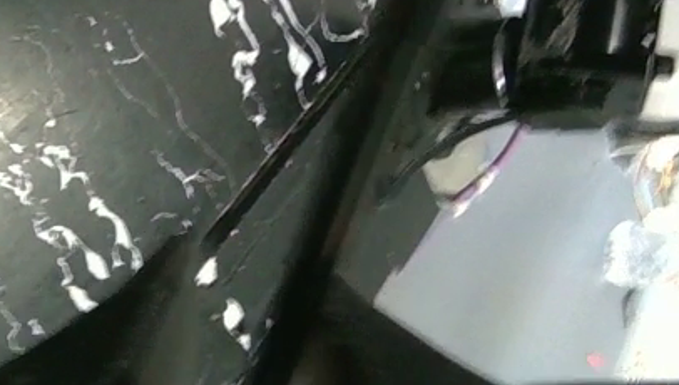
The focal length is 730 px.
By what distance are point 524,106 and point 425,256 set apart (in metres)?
0.134

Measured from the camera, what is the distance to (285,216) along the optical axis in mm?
404

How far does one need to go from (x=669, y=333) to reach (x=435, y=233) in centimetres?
52.9

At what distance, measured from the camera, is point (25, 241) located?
283 mm

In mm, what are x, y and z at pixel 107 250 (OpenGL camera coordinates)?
(-104, -26, -314)

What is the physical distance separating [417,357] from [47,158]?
242mm

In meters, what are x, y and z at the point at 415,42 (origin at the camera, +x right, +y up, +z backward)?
(0.048, 0.098, -0.479)

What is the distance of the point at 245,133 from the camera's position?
14.76 inches

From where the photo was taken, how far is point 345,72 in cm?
43.7

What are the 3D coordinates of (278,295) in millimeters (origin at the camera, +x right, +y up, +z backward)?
(-35, -57, -402)

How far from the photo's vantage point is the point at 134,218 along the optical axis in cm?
32.4

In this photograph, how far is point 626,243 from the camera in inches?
30.84

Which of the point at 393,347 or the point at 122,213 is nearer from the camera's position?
the point at 393,347

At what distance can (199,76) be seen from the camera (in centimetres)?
34.9

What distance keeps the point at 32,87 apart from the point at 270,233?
15.7 cm

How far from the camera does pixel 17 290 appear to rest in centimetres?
28.2

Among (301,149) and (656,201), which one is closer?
(301,149)

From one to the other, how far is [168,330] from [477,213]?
0.489 meters

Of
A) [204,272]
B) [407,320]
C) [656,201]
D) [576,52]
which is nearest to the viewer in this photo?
[204,272]

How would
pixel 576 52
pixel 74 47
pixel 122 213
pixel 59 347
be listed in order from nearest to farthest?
pixel 59 347 → pixel 74 47 → pixel 122 213 → pixel 576 52

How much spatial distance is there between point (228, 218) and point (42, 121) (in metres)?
0.114

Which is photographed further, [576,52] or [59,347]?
[576,52]

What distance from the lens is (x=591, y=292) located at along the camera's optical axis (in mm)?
757
